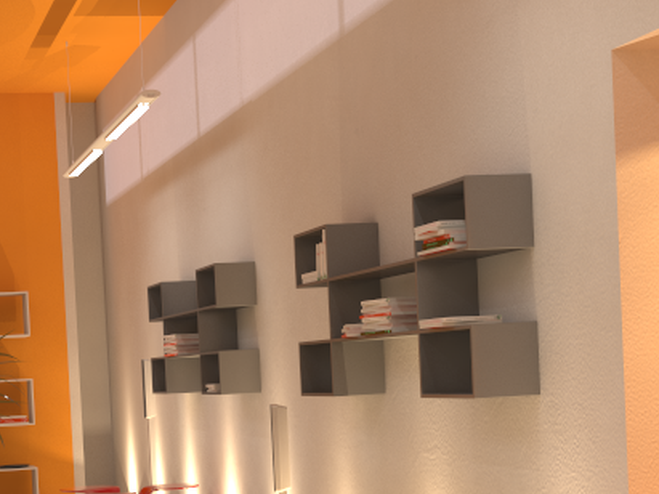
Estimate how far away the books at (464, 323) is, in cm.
528.2
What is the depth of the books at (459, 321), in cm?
529.5
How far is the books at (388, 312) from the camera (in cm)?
596.1
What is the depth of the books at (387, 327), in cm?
597.2
